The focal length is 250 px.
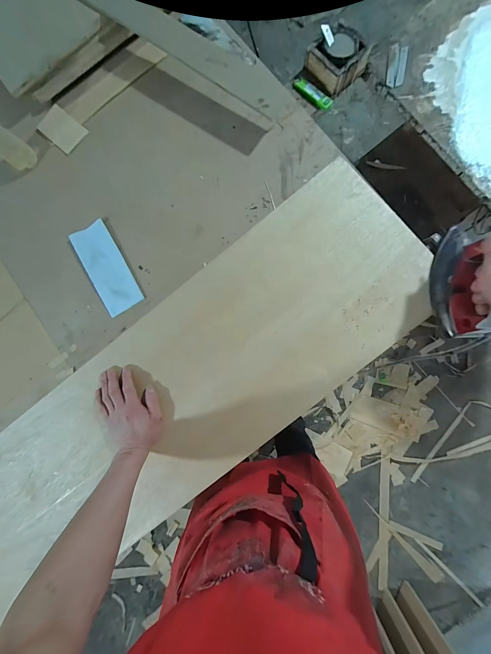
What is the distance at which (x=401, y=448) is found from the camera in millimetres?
1290

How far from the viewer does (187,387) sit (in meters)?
0.57

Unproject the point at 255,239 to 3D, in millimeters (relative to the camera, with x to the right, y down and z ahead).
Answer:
(21, -186, 541)

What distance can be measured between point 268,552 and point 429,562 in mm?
1457

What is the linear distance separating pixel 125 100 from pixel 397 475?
1.84 meters

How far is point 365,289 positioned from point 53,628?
65.0 centimetres

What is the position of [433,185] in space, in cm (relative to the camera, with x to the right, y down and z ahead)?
(55.1, -41.6, 74.5)

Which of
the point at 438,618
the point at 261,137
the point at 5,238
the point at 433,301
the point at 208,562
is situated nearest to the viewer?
the point at 208,562

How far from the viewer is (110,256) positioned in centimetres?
63.1

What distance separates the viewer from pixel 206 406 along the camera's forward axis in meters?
0.58

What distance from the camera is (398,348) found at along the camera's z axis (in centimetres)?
131.7

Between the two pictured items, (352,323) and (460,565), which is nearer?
(352,323)

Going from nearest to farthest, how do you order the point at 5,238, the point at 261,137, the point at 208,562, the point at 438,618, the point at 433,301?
the point at 208,562, the point at 433,301, the point at 261,137, the point at 5,238, the point at 438,618

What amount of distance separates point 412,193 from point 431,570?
1.69 metres

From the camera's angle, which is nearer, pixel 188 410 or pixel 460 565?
pixel 188 410

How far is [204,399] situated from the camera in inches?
22.71

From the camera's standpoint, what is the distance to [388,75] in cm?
63.3

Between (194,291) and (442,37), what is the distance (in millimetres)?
870

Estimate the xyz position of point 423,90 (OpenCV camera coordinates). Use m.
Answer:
(0.438, -0.584, 0.625)

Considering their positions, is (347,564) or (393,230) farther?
(393,230)

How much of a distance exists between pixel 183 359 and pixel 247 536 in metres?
0.34

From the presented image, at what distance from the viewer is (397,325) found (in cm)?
51.1

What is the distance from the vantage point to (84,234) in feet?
2.08
